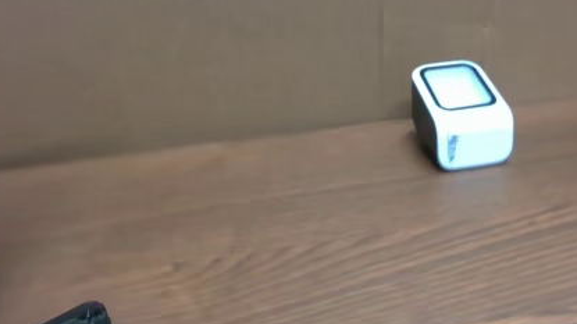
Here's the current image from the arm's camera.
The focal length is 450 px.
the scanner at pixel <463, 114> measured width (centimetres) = 11
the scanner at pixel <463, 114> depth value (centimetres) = 49
